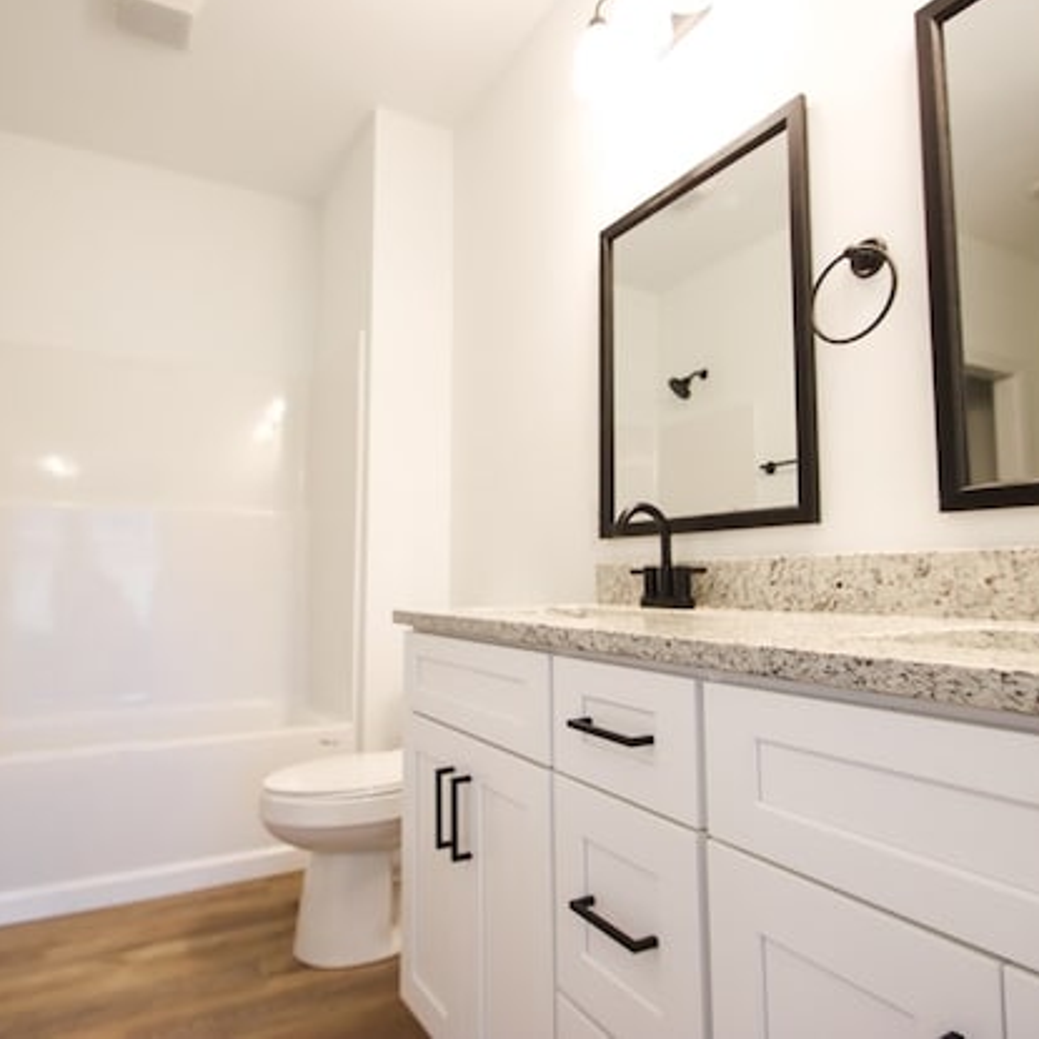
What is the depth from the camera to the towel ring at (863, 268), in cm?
121.0
